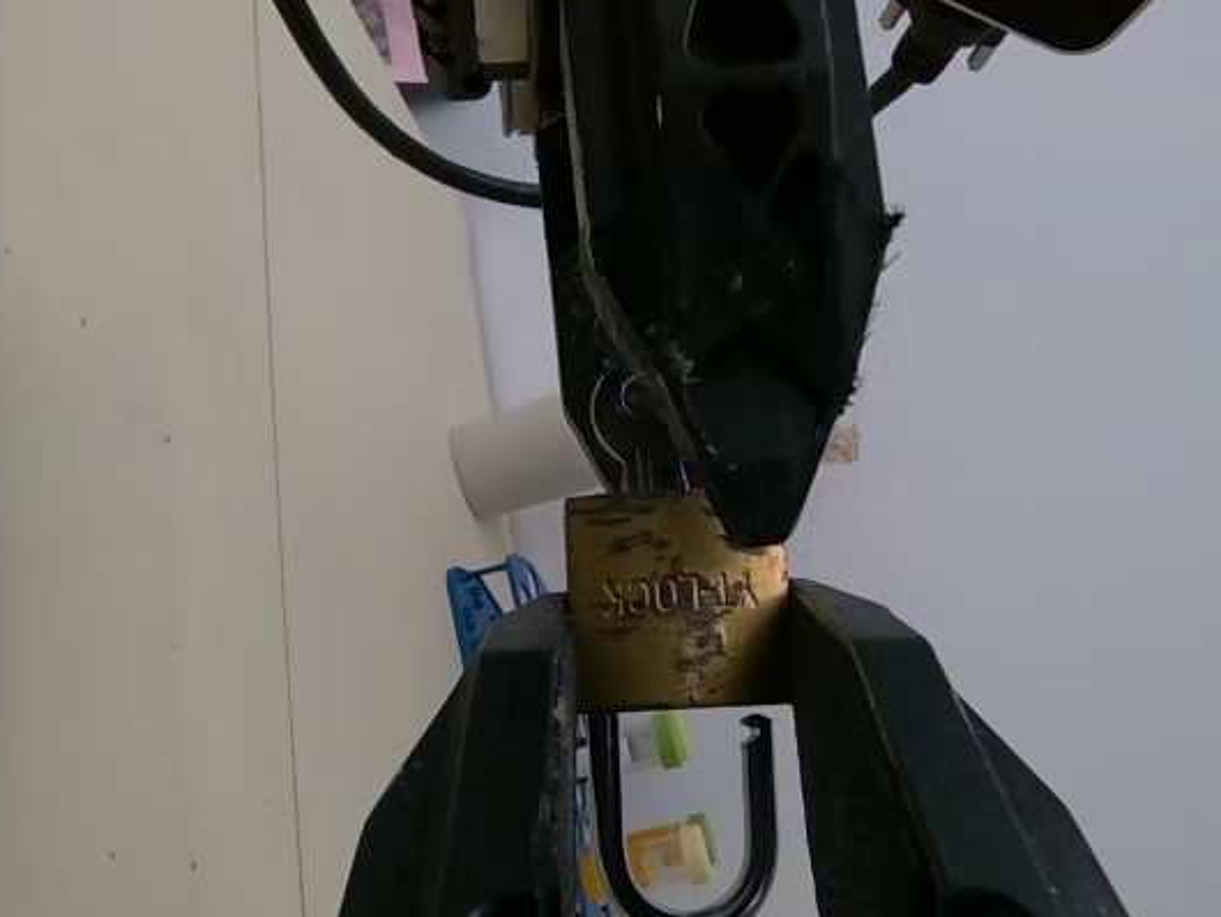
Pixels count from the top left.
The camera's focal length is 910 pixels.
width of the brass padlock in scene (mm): 23
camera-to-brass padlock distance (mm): 96
